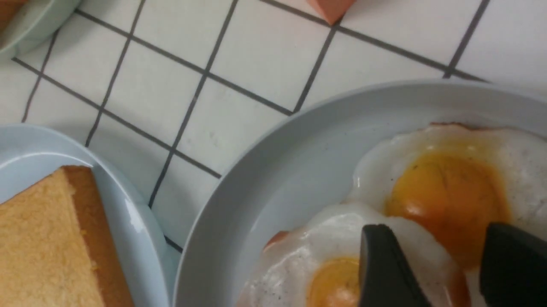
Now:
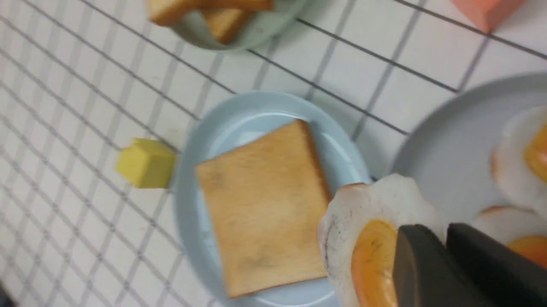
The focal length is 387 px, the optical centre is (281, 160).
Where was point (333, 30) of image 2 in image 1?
[127, 26]
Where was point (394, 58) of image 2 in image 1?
[208, 66]
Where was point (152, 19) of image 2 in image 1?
out of view
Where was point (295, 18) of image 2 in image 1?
[72, 10]
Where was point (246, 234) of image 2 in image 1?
out of view
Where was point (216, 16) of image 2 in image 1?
out of view
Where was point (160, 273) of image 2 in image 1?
out of view
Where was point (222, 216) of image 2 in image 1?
out of view
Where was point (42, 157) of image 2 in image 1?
out of view
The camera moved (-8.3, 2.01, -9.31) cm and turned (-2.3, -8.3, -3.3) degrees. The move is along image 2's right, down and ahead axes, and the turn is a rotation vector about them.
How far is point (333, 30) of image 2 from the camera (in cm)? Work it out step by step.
In image 1: (127, 26)
Lens distortion: small
Without the rotation = (127, 26) rotated by (2.3, 8.3, 3.3) degrees = (195, 8)
Shift in x = 195 - 333 = -138 px
Pixels from centre = 195 - 281 = -86 px
Depth = (focal length * move right - pixels from centre * move ahead) / shift = (387 * (-8.3) - (-86) * (-9.31)) / (-138) = (-3212.1 - 800.66) / (-138) = -4012.76 / (-138) = 29.1 cm
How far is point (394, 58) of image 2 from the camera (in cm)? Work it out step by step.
In image 1: (208, 66)
Lens distortion: small
Without the rotation = (208, 66) rotated by (2.3, 8.3, 3.3) degrees = (270, 49)
Shift in x = 270 - 394 = -124 px
Pixels from centre = 270 - 281 = -11 px
Depth = (focal length * move right - pixels from centre * move ahead) / shift = (387 * (-8.3) - (-11) * (-9.31)) / (-124) = (-3212.1 - 102.41) / (-124) = -3314.51 / (-124) = 26.7 cm
